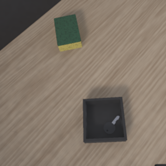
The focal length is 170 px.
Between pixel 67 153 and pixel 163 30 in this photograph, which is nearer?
pixel 67 153

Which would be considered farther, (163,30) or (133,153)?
(163,30)

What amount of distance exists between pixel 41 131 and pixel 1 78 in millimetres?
194

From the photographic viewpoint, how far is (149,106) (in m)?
0.402

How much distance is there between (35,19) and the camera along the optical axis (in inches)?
28.89

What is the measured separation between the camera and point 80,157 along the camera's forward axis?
374 mm

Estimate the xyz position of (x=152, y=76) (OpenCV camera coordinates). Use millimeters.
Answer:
(181, -17, 433)

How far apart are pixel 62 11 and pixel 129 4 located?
221mm

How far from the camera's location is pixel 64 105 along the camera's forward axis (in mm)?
429

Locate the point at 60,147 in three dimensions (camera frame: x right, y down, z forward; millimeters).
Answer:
(-50, 146, 389)

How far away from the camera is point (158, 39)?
478 mm

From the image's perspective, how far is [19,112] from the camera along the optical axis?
0.437 m

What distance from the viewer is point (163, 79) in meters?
0.425

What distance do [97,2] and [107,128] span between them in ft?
1.374

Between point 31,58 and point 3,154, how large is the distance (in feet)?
0.852

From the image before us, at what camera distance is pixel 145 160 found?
1.167 ft
